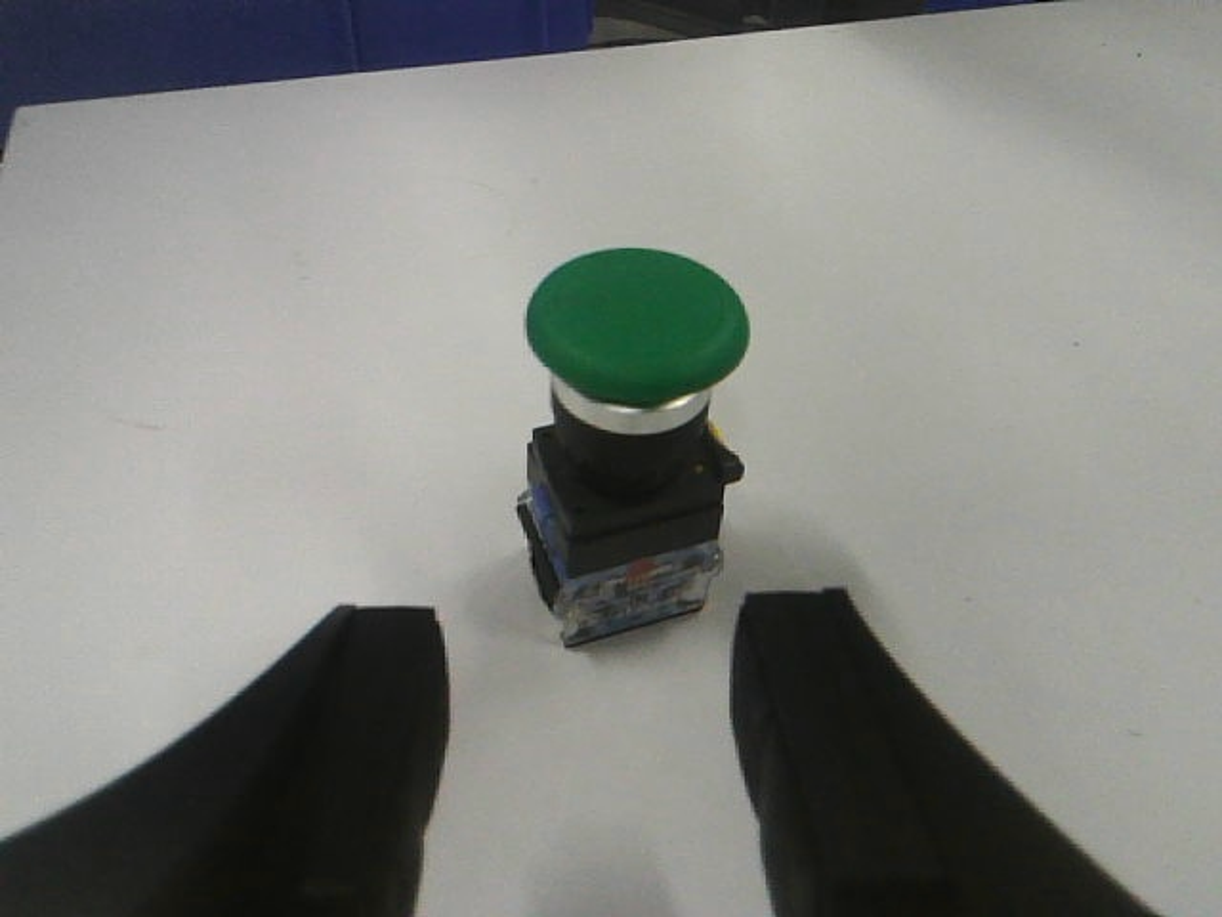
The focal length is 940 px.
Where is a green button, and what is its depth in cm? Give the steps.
Location: (638, 325)
Edge pixels: (527, 327), (747, 327)
Size in the image = 747 - 527 = 220 px
Actual size ~ 3.8 cm
Distance = focal length * actual size / size in the image = 940 * 3.8 / 220 = 16.2 cm
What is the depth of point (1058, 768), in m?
0.187
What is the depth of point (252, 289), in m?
0.299
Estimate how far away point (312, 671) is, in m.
0.095
